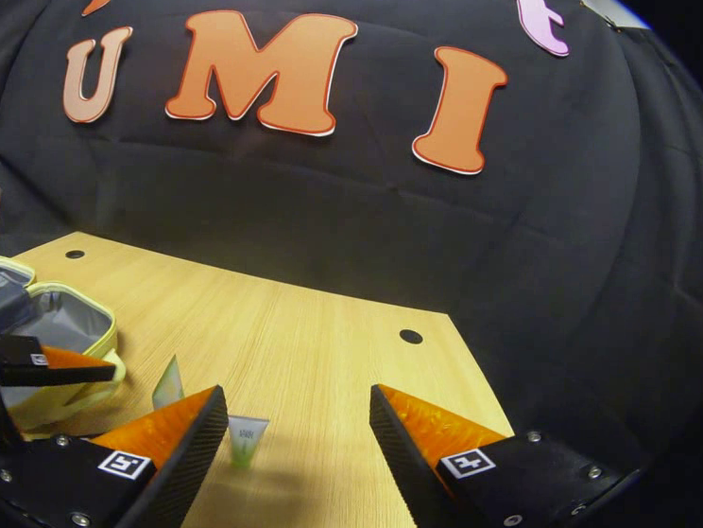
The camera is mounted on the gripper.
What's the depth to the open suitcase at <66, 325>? Maybe 31.5 centimetres.
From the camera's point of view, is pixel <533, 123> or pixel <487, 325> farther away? It's pixel <487, 325>.
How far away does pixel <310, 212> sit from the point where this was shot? Its depth is about 59.7 centimetres.
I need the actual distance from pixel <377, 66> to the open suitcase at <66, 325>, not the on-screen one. About 74.8 centimetres apart.
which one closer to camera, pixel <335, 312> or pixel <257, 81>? It's pixel <257, 81>.
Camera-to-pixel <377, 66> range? 44.6 centimetres from the camera.
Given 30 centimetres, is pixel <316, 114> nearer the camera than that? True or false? false
